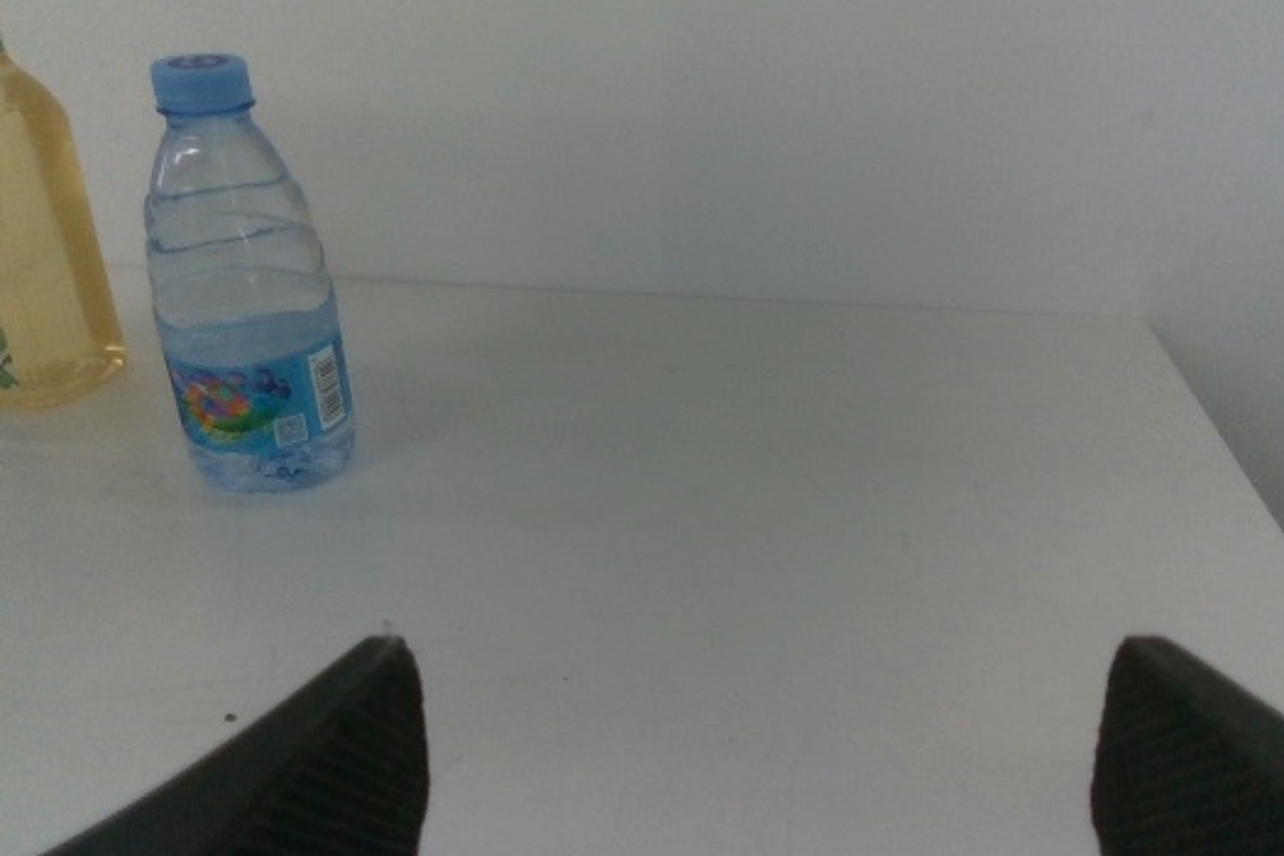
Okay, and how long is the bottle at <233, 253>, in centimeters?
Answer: 16.4 cm
